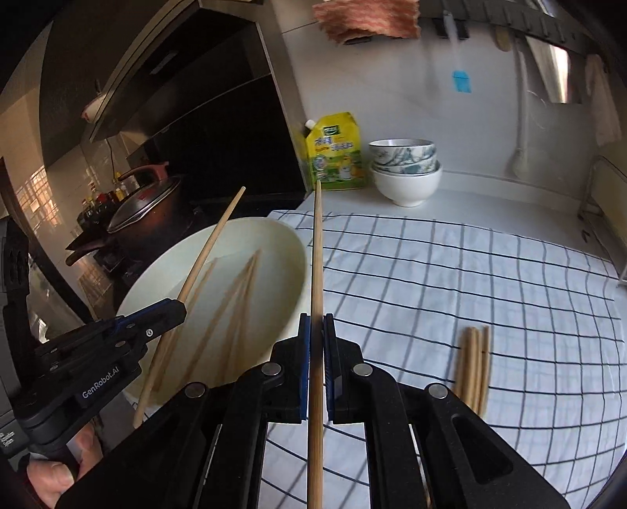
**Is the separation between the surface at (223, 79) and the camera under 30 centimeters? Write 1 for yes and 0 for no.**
0

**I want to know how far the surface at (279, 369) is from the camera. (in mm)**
The depth is 76 millimeters.

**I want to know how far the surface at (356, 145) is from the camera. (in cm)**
Looks like 46.7 centimeters.

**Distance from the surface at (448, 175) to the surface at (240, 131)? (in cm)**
47.5 centimeters or so.

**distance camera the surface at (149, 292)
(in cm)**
Somewhere near 31.9 centimeters.

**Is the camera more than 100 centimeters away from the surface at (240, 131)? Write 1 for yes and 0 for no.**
0

